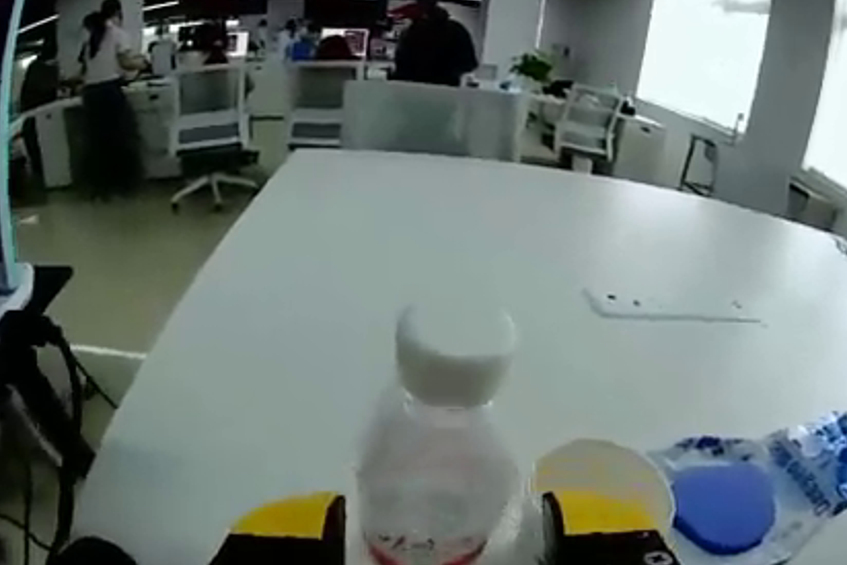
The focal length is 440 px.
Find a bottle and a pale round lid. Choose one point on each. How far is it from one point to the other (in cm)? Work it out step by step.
Bottle: at (438, 475), depth: about 12.1 cm
Pale round lid: at (453, 342), depth: about 10.5 cm
Difference across the image: about 4.1 cm
Depth difference = 12.1 - 10.5 = 1.6 cm
Distance = sqrt(difference across the image^2 + depth difference^2) = sqrt(4.1^2 + 1.6^2) = 4.4 cm
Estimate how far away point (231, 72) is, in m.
2.066
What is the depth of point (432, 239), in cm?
55.5
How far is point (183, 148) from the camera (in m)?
2.078
